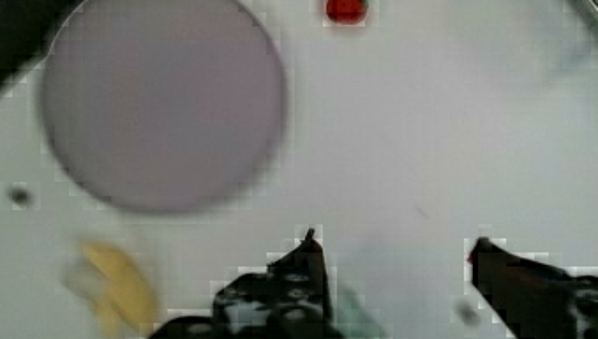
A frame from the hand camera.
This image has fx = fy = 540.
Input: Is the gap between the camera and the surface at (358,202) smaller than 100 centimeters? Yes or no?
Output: yes
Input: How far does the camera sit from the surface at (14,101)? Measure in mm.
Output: approx. 556 millimeters
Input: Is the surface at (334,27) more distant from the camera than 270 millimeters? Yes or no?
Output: yes
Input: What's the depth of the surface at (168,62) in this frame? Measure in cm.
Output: approx. 55.2 centimeters
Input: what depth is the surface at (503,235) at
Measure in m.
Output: approx. 0.581 meters
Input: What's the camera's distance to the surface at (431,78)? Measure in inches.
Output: approx. 22.9 inches
